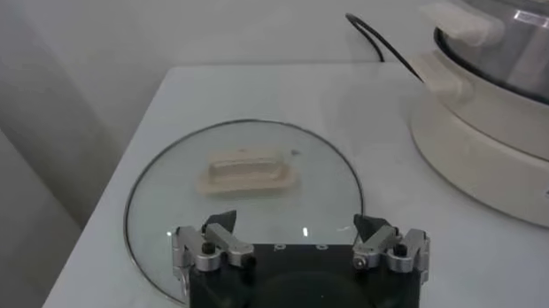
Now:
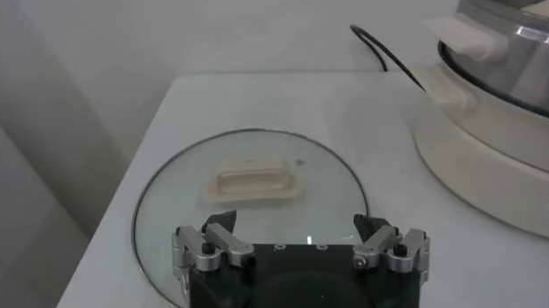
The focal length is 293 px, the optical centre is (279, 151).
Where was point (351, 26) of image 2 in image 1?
[347, 15]
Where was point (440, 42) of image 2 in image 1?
[436, 30]
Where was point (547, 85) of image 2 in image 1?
[544, 70]
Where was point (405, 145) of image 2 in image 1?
[401, 135]
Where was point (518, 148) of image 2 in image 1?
[514, 135]
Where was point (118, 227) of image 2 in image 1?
[110, 218]
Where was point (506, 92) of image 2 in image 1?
[503, 79]
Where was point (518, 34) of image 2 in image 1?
[515, 18]
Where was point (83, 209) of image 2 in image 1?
[79, 203]
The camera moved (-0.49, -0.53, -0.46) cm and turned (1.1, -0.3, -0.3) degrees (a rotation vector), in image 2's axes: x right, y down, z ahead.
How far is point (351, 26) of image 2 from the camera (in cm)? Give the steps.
In image 1: (347, 15)
Lens distortion: small
With the camera's turn undone = (347, 15) rotated by (-1.1, 0.3, 0.3) degrees = (349, 22)
Parallax in y = 22 - 26 = -4 px, too small to triangulate
Depth by eye ≈ 53.8 cm
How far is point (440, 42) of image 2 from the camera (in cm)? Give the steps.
In image 1: (436, 30)
Lens distortion: small
With the camera's turn undone = (436, 30) rotated by (-1.1, 0.3, 0.3) degrees = (437, 37)
Parallax in y = 37 - 42 = -5 px, too small to triangulate
Depth by eye ≈ 36.2 cm
